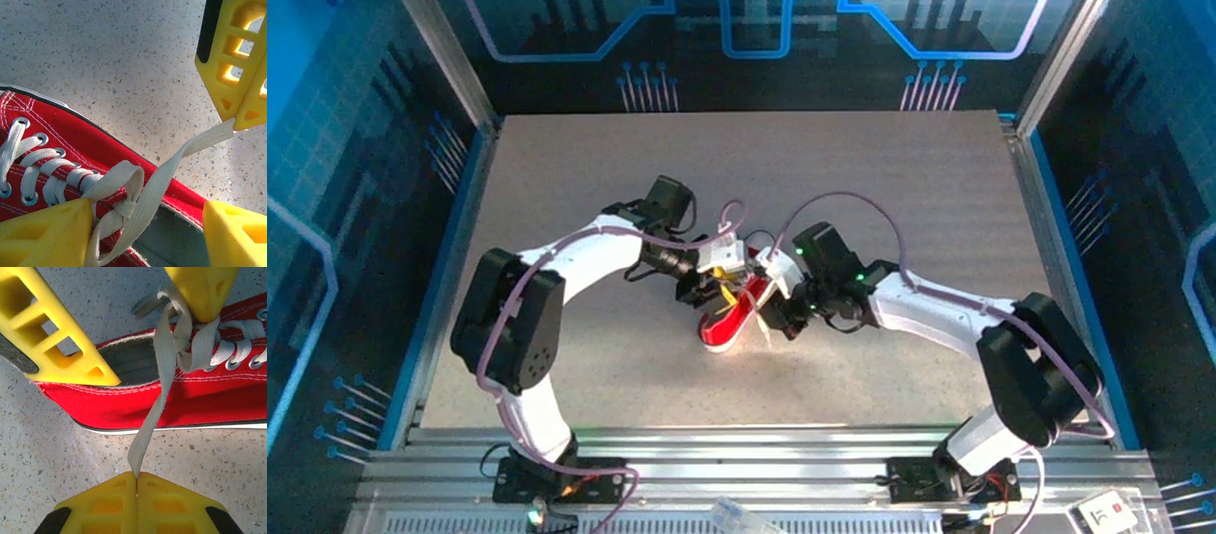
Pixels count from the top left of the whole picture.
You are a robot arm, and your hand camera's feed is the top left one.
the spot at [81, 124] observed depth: 5.9 in
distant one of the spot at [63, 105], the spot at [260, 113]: The spot at [63, 105]
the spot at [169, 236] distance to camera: 5.7 in
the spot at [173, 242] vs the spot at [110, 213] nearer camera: The spot at [110, 213]
